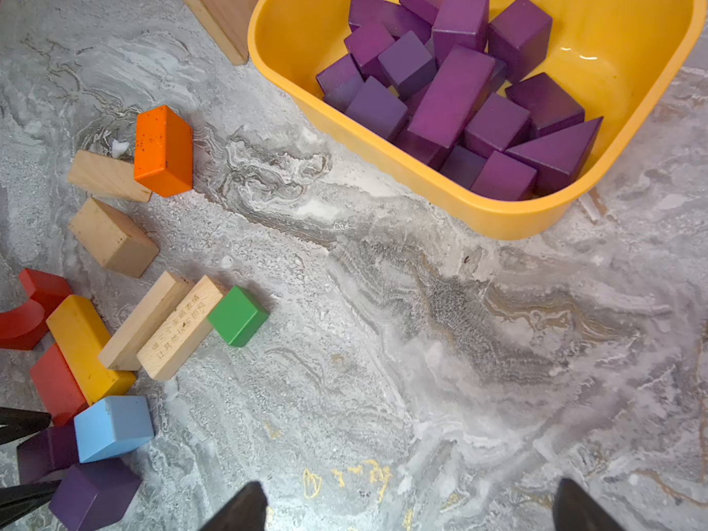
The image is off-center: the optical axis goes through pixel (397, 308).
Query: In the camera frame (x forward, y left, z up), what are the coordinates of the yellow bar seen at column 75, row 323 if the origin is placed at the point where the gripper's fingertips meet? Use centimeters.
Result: (17.8, 25.9, 3.6)
